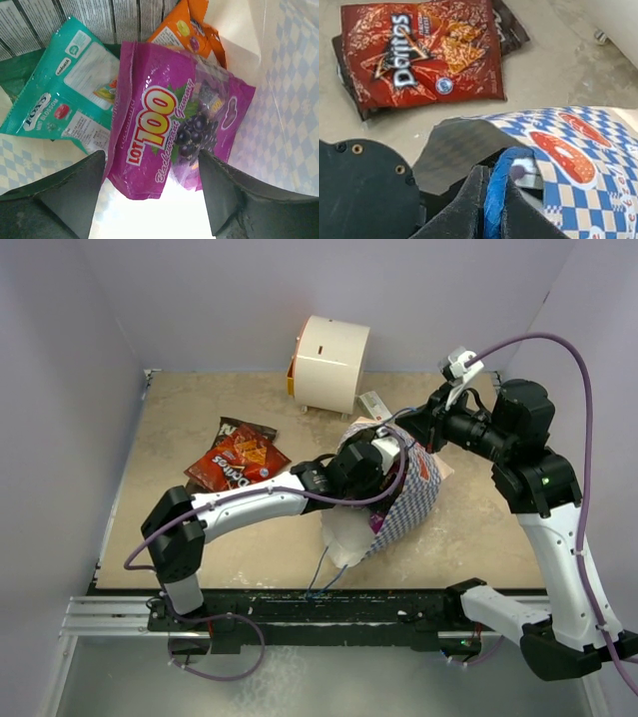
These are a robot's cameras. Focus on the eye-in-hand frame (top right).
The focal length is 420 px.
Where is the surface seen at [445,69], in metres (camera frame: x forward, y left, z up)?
(0.624, 0.048, 0.074)

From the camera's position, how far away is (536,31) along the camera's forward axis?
681 mm

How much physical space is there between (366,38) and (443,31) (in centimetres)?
11.6

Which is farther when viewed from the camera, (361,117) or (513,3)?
(513,3)

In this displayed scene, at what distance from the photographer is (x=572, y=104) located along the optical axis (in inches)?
23.85

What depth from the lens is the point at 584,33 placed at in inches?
26.20

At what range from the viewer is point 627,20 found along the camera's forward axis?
0.49m

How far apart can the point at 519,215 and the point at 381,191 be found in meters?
0.11

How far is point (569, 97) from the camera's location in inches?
24.22

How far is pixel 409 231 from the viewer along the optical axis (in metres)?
0.19

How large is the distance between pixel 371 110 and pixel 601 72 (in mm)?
345

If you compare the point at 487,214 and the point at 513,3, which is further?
the point at 513,3

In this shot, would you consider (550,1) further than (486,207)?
Yes

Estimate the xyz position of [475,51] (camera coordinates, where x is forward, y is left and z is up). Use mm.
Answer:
(633, 4, 102)

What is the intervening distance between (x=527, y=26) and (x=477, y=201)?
0.61 m

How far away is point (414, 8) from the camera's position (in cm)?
65.9

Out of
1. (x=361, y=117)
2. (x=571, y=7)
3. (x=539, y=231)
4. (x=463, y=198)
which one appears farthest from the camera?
(x=571, y=7)

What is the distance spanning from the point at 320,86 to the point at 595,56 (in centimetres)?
44.6

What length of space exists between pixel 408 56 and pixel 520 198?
546 millimetres

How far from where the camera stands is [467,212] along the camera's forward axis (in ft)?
0.32

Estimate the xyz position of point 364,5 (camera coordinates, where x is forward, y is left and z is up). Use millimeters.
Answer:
(648, 175, 174)

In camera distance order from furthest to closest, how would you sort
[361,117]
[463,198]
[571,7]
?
[571,7]
[361,117]
[463,198]

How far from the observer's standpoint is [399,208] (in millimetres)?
190
